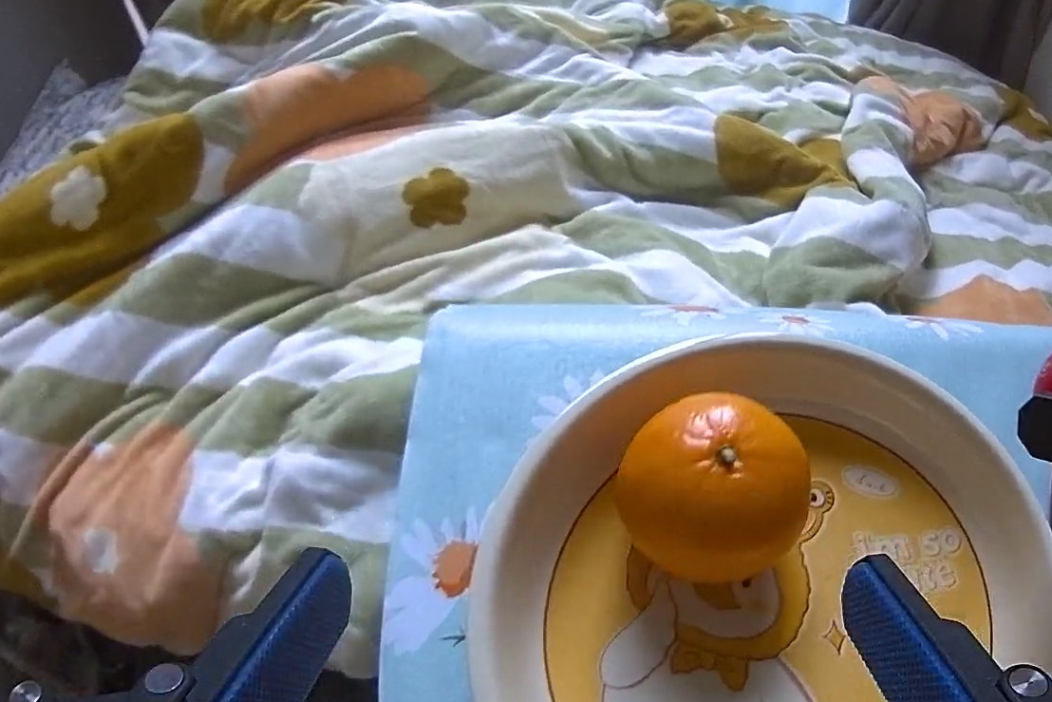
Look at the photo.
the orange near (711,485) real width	5.6 cm
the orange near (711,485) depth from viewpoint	15.2 cm
